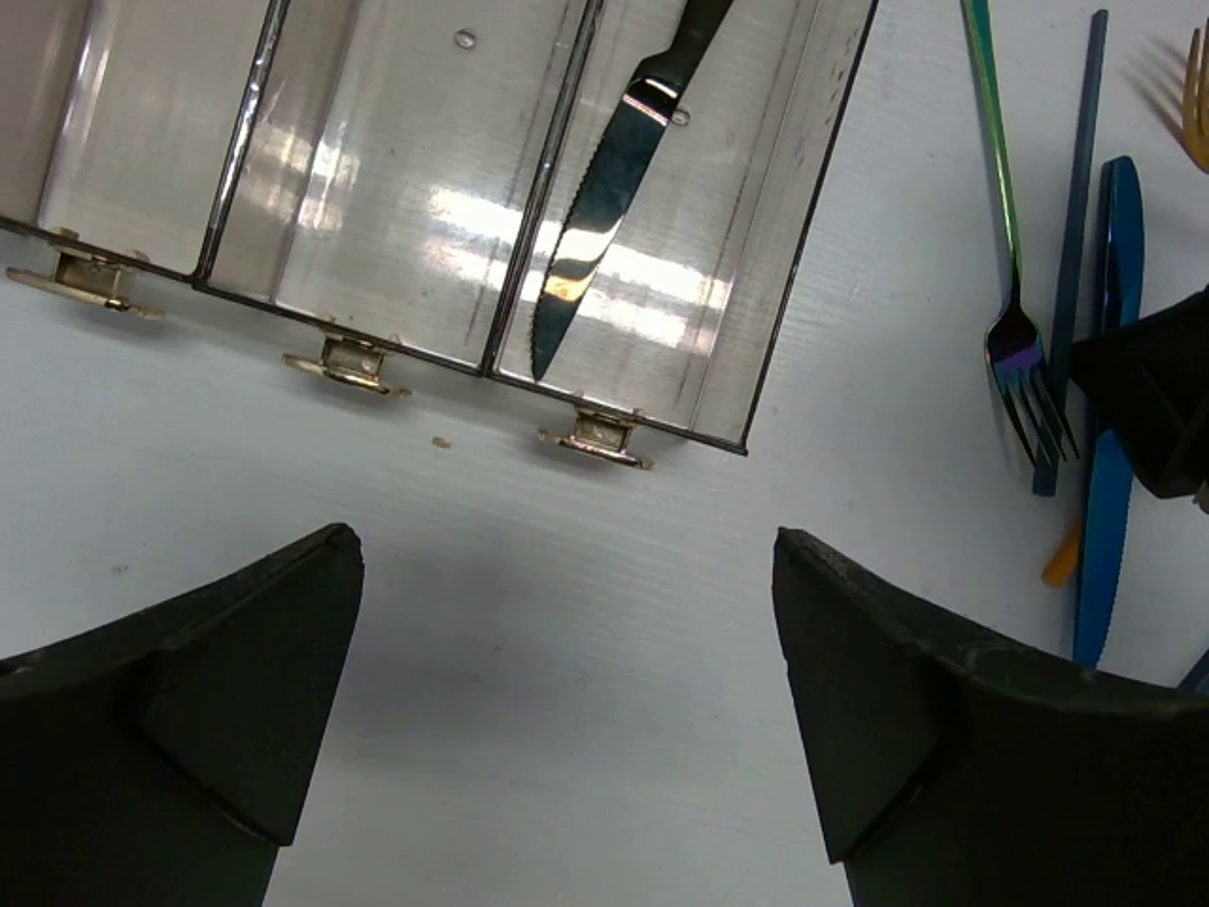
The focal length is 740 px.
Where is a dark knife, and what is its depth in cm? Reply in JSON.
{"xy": [631, 136], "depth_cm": 26.3}
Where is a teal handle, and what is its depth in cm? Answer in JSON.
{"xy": [996, 127], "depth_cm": 27.9}
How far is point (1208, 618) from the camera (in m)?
0.31
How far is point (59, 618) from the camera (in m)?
0.26
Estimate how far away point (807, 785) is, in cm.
29.9
